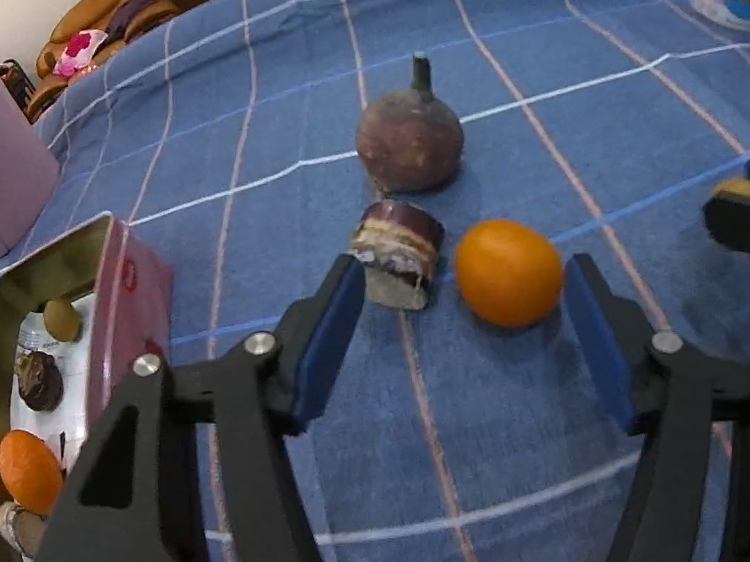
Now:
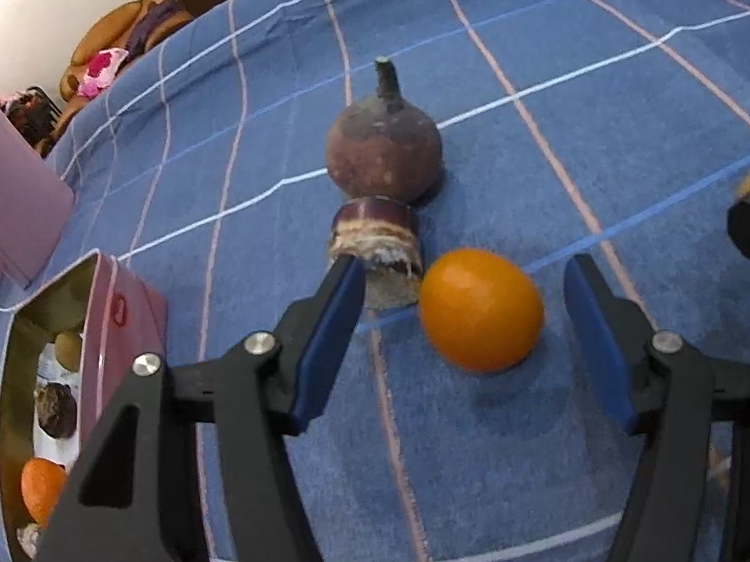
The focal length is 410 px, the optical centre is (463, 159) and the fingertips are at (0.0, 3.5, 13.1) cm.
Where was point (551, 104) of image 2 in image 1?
[556, 111]
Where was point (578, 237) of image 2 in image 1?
[583, 221]
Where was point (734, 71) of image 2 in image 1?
[716, 95]
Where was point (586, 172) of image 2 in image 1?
[589, 169]
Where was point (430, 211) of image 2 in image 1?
[448, 195]
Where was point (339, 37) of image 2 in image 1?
[352, 36]
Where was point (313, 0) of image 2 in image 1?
out of view
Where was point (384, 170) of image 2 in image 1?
[418, 153]
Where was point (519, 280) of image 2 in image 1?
[544, 247]
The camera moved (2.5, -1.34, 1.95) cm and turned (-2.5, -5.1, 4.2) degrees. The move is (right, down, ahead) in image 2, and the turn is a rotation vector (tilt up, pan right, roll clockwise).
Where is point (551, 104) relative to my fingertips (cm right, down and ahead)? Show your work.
In image 1: (556, 111)
Lens distortion: small
Corrected for the turn = (556, 111) rotated by (2.5, 5.1, -4.2) degrees = (591, 83)
Disparity in x = 591 - 551 = 40 px
Pixels from centre = 591 - 463 = 128 px
Depth = (focal length * move right - pixels from centre * move ahead) / disparity = (410 * 2.5 - 128 * 1.95) / 40 = (1025 - 249.6) / 40 = 775.4 / 40 = 19.4 cm
Right of the camera = (x - centre x) * depth / focal length = (551 - 463) * 19.4 / 410 = 4.2 cm
Down from the camera = (y - centre y) * depth / focal length = (104 - 159) * 19.4 / 410 = -2.6 cm
From the fingertips = (right, down, depth) - fingertips = (4.2, -2.6, 19.4) - (0.0, 3.5, 13.1) = (4.2, -6.1, 6.3) cm
If I closed now, would that point be between the fingertips? no
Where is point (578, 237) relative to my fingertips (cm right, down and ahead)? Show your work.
In image 1: (583, 221)
Lens distortion: small
Corrected for the turn = (583, 221) rotated by (2.5, 5.1, -4.2) degrees = (627, 194)
Disparity in x = 627 - 578 = 49 px
Pixels from centre = 627 - 463 = 164 px
Depth = (focal length * move right - pixels from centre * move ahead) / disparity = (410 * 2.5 - 164 * 1.95) / 49 = (1025 - 319.8) / 49 = 705.2 / 49 = 14.4 cm
Right of the camera ~ 4.2 cm
Down from the camera ~ 2.8 cm
From the fingertips = (right, down, depth) - fingertips = (4.2, 2.8, 14.4) - (0.0, 3.5, 13.1) = (4.2, -0.7, 1.3) cm
If I closed now, would that point be between the fingertips? maybe
